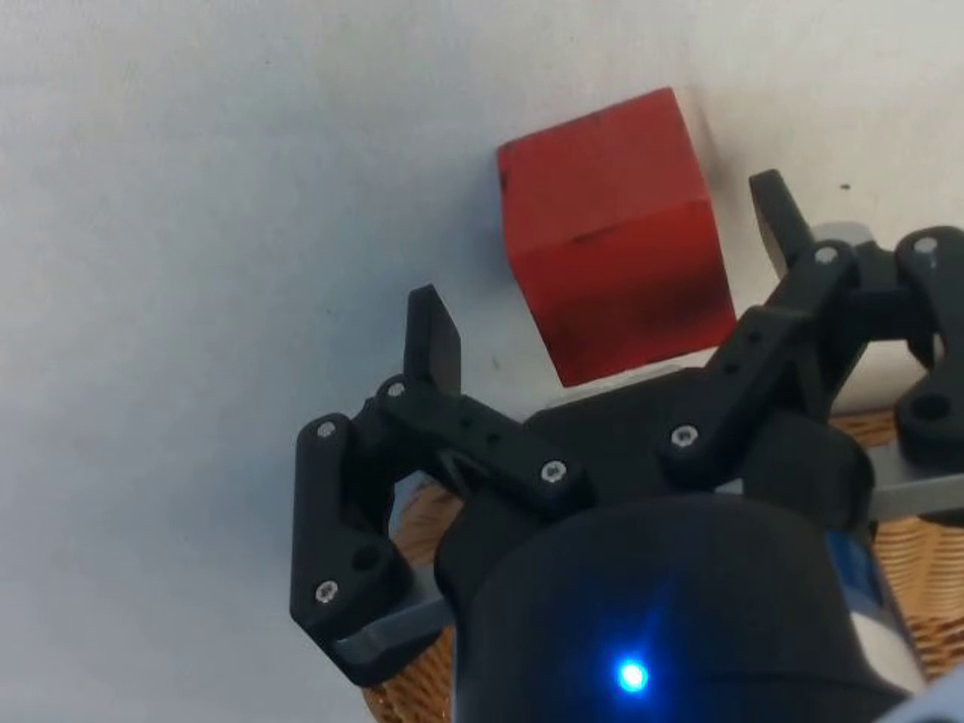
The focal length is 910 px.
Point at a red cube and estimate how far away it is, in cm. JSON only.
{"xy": [607, 211], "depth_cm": 21.5}
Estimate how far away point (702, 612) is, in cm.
10.8
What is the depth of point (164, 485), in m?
0.347
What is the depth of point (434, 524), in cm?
30.8
